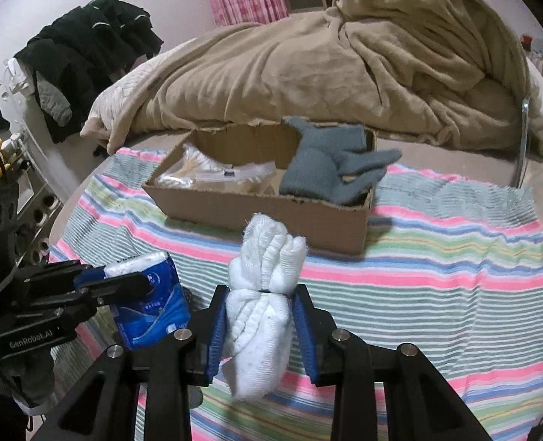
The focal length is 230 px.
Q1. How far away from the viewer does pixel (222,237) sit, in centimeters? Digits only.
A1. 25.5

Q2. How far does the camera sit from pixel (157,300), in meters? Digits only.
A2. 0.151

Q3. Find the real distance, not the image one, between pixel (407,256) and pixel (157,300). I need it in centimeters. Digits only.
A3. 21.2

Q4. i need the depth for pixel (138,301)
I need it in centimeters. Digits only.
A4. 14.3

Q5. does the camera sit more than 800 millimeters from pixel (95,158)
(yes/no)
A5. Yes

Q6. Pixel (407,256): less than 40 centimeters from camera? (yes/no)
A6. Yes

